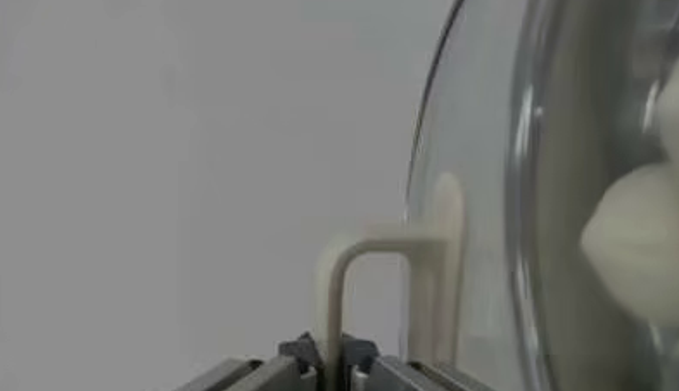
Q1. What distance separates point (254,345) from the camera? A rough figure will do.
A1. About 51 cm

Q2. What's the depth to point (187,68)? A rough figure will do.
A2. About 46 cm

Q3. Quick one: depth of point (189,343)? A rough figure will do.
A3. About 50 cm

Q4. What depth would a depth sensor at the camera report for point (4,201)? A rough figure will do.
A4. About 47 cm

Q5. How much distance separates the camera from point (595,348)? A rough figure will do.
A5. About 29 cm

